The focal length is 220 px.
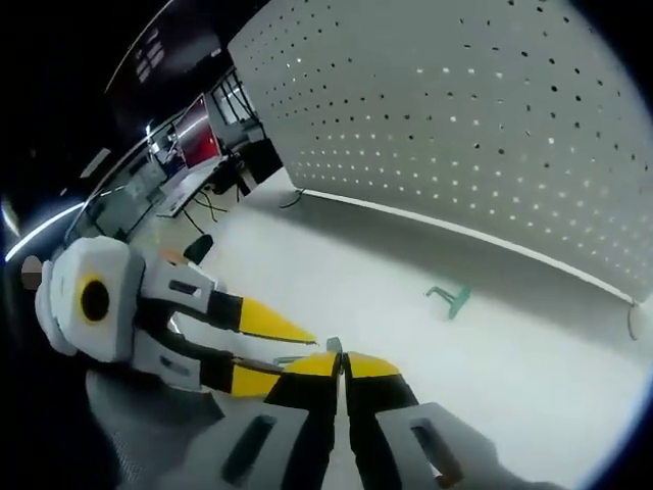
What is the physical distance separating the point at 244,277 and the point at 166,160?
15.237 ft

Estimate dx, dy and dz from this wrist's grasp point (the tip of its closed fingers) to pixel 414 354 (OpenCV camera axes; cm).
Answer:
(6.3, 4.7, 5.5)

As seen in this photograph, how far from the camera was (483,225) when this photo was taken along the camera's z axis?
0.23 meters

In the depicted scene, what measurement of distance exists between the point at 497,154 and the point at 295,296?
0.29m

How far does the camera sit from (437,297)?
214mm

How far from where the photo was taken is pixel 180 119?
55.9 cm

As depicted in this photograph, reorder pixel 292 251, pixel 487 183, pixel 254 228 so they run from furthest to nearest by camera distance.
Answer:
pixel 254 228 > pixel 292 251 > pixel 487 183

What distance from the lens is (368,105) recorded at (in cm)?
21.0

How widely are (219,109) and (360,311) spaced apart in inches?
243.80

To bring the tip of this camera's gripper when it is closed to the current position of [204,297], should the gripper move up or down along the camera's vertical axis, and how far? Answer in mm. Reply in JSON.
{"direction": "up", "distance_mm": 27}

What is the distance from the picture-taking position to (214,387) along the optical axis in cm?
9.1

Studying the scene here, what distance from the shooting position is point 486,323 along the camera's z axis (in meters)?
0.17

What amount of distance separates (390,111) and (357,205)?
7.30 inches

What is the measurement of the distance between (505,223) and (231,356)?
293 mm

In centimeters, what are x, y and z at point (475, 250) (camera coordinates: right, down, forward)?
(17.4, 0.1, 23.3)

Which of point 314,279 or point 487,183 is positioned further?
point 314,279

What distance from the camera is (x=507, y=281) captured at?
19.1 centimetres

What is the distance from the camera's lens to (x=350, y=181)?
337 millimetres

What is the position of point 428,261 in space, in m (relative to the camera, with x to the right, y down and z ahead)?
(0.110, 0.015, 0.250)

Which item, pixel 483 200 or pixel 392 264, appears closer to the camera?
pixel 483 200

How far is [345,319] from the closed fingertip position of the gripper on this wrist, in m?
0.11

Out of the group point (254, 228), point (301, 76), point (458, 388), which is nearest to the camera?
point (458, 388)

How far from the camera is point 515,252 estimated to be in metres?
0.21

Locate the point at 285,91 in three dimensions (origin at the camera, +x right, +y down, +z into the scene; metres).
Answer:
(-0.082, -0.245, 0.259)

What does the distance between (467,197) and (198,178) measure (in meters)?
0.74

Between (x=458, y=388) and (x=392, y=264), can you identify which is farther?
(x=392, y=264)

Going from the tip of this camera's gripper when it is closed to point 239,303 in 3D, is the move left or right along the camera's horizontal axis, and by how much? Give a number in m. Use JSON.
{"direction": "left", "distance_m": 0.069}
